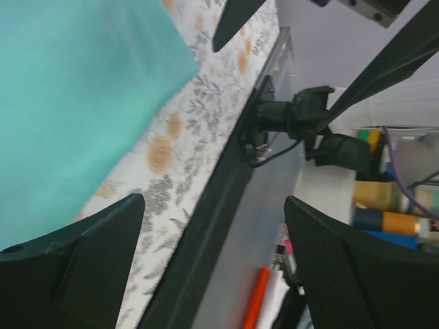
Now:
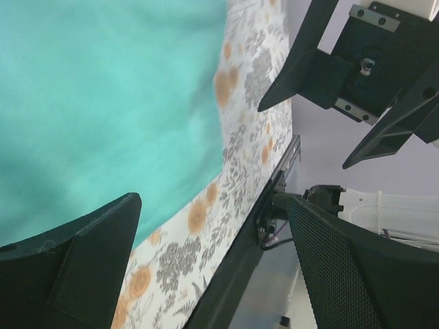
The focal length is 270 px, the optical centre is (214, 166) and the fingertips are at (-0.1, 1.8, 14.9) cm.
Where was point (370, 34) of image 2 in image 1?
out of view
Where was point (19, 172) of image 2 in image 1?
out of view
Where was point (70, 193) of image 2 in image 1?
out of view
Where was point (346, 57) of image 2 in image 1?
out of view
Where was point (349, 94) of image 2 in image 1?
out of view
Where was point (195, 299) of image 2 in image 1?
[177, 231]
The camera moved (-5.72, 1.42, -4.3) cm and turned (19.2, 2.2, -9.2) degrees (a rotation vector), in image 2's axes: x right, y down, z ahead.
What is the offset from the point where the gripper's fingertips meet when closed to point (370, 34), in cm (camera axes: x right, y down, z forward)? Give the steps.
In image 1: out of view, so can't triangulate
Depth by eye ≈ 23.8 cm
Right of the camera ≈ 14.0 cm
Down from the camera ≈ -11.9 cm
Offset = (right, down, depth) - fingertips = (14.0, -11.9, 23.8) - (-0.1, 1.8, 14.9) = (14.1, -13.7, 8.9) cm
If I closed now, would that point be between the fingertips? no
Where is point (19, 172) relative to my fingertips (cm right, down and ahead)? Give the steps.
In image 1: out of view, so can't triangulate
Depth by eye ≈ 15.1 cm
Right of the camera = (x - centre x) · depth / focal length = (19 - 214) · 15.1 / 270 = -10.9 cm
Down from the camera = (y - centre y) · depth / focal length = (172 - 166) · 15.1 / 270 = 0.3 cm
Offset = (right, down, depth) - fingertips = (-10.9, 0.3, 15.1) - (-0.1, 1.8, 14.9) = (-10.8, -1.5, 0.2) cm
If I closed now, would that point be between the fingertips? no
